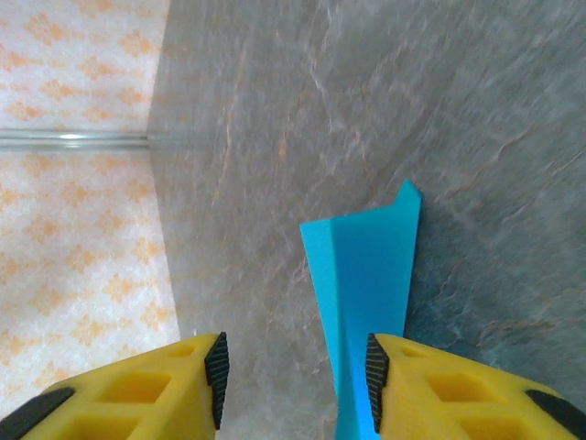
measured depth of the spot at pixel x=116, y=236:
75.9 centimetres
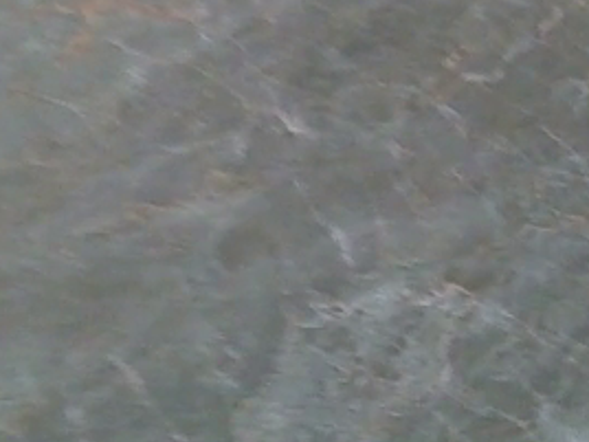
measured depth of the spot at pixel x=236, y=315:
21.3 centimetres
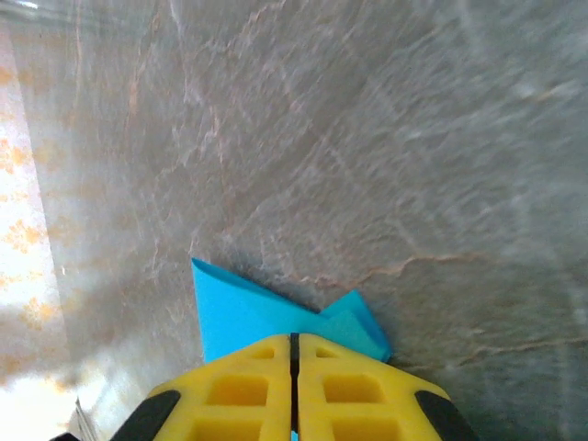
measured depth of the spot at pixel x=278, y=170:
9.7 centimetres
